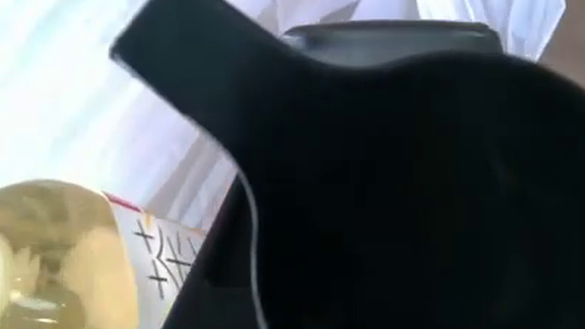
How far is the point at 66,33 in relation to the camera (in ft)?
0.59

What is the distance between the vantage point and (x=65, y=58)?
184mm

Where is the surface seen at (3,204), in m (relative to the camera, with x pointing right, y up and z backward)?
(-0.071, -0.010, -0.122)

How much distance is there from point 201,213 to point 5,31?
128 mm

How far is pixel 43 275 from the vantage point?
0.372 ft

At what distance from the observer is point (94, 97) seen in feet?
0.66

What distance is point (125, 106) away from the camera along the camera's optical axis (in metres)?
0.21

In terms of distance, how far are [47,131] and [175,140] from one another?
0.07 metres

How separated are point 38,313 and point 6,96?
0.10m

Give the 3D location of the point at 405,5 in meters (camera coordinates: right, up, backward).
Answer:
(0.061, 0.086, -0.254)

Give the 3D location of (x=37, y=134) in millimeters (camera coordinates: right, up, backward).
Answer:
(-96, 11, -186)

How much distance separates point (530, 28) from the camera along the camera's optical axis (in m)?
0.18

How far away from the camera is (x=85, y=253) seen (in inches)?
4.79

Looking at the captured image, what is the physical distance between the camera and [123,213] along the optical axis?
0.451 feet

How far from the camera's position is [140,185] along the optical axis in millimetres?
240
